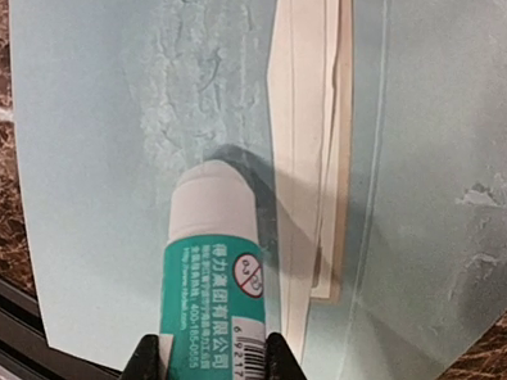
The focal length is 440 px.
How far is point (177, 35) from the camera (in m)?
0.111
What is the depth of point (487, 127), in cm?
9.3
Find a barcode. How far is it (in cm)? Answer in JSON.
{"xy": [249, 333], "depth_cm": 8.0}
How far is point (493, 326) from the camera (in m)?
0.102
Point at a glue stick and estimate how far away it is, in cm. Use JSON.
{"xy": [212, 333], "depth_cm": 7.8}
